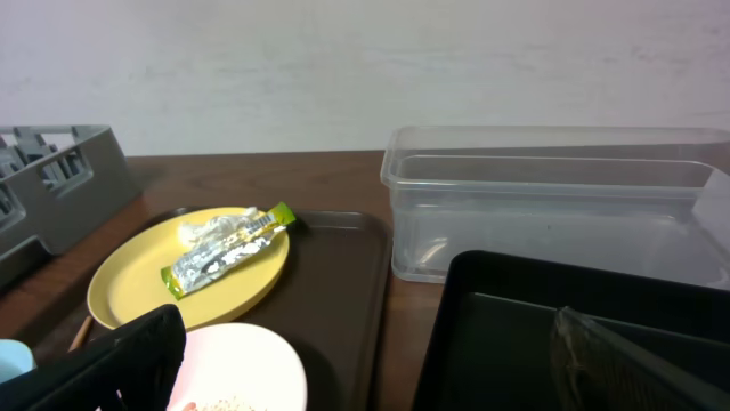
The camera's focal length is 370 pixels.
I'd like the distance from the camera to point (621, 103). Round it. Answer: 53 cm.
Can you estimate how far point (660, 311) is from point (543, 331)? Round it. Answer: 8 cm.
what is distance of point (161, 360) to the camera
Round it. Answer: 9 cm.
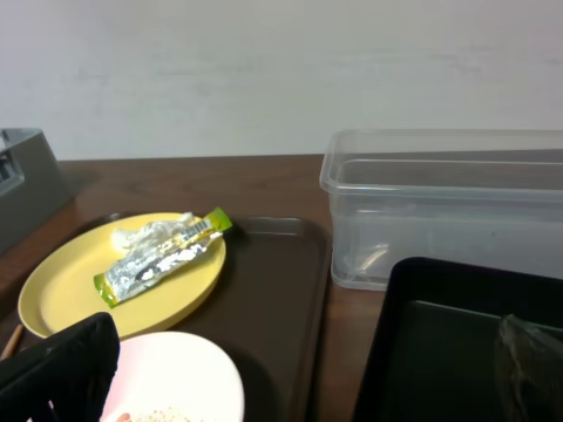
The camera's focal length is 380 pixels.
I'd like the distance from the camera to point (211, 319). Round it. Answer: 33 cm.
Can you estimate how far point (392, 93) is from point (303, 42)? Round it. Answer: 14 cm.
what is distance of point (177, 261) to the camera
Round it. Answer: 36 cm.
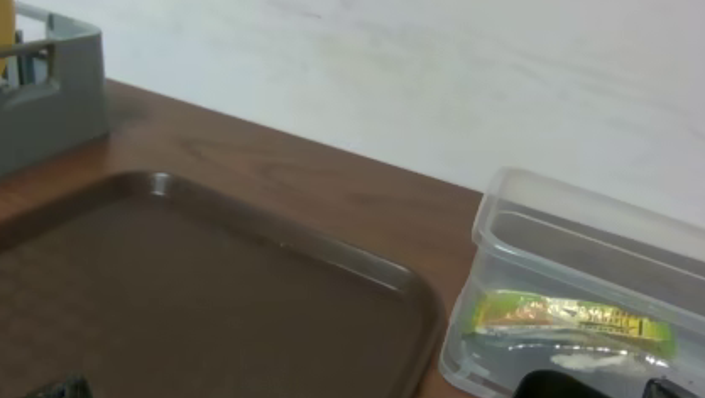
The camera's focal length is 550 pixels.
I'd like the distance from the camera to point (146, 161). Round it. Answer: 53 cm.
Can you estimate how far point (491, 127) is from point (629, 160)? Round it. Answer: 14 cm.
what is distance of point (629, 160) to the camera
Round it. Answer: 55 cm.
